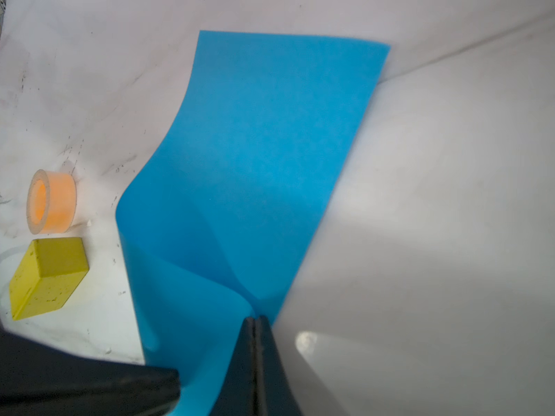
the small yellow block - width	0.06 m.
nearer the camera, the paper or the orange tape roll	The paper.
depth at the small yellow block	0.16 m.
